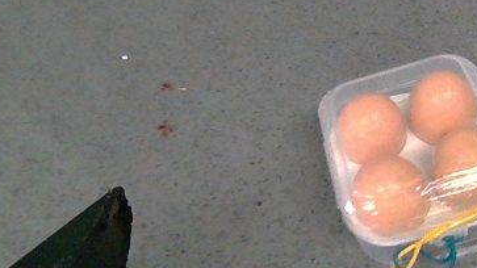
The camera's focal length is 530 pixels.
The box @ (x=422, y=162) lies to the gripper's right.
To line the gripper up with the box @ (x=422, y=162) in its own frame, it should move 2 inches to the right and 4 inches down.
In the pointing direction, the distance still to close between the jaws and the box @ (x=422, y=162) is 6 inches.
